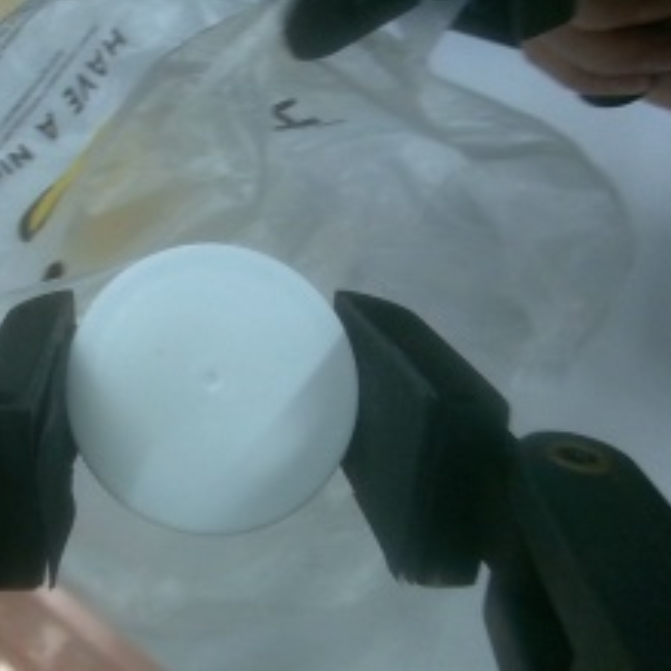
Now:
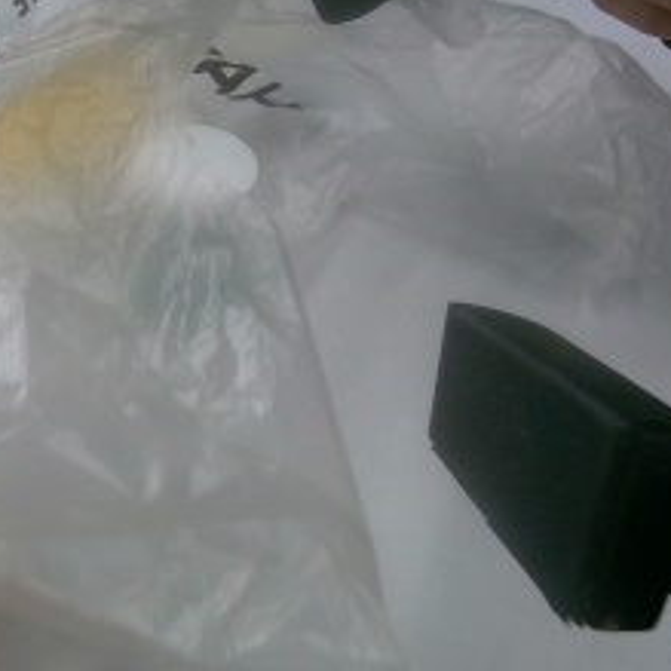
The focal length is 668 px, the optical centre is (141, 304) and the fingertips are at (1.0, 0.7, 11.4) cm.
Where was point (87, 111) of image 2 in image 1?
[148, 180]
